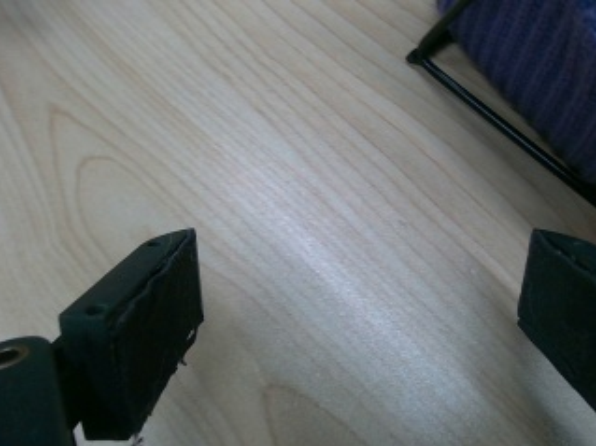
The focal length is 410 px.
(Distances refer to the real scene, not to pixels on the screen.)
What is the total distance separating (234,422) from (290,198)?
2.55 inches

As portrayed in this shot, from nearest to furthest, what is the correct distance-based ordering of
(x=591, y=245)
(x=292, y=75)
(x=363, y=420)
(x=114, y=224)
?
(x=591, y=245)
(x=363, y=420)
(x=114, y=224)
(x=292, y=75)

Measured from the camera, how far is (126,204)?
134 mm

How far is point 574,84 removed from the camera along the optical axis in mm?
95

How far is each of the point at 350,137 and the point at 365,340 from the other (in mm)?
67

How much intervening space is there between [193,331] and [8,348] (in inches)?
1.91

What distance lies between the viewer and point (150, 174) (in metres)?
0.14

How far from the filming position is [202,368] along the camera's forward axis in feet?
0.36

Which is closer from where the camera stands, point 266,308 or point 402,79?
point 266,308

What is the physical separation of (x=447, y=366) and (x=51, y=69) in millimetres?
179

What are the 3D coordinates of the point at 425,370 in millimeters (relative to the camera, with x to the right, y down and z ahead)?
(33, 38, 102)

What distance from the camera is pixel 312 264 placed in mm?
118

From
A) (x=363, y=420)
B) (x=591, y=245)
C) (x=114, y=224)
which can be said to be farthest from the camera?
(x=114, y=224)

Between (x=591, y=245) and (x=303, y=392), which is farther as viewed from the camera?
(x=303, y=392)

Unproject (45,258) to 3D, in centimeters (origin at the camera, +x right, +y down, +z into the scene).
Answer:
(-7.6, 1.1, 12.9)

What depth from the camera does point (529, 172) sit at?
0.403ft

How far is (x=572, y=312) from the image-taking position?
7.1 centimetres

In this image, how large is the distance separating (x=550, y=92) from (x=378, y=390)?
0.09 m

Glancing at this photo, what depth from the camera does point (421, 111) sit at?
5.43 inches

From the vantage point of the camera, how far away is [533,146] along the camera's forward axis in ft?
0.41

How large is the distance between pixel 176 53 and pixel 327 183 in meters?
0.09

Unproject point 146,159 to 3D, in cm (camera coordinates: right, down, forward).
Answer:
(-5.1, -2.2, 14.1)

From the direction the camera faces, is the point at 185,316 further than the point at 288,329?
No
